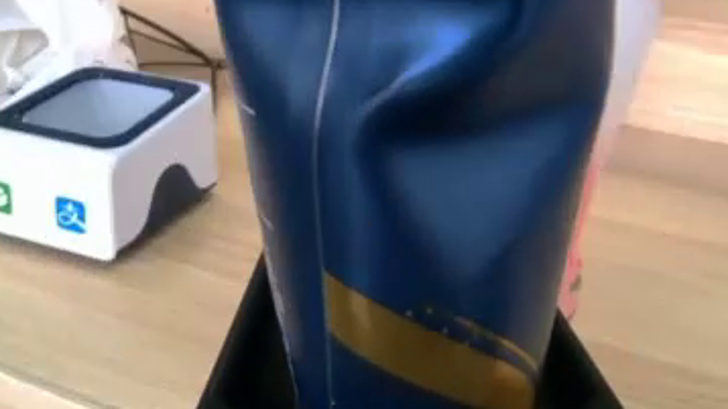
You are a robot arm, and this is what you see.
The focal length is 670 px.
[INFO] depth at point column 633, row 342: 31 cm
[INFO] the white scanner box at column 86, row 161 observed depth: 31 cm
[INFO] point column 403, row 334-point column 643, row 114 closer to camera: point column 403, row 334
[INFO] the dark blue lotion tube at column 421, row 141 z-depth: 5 cm
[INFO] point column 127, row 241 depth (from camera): 33 cm
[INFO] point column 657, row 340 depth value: 31 cm
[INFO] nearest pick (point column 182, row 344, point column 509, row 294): point column 509, row 294
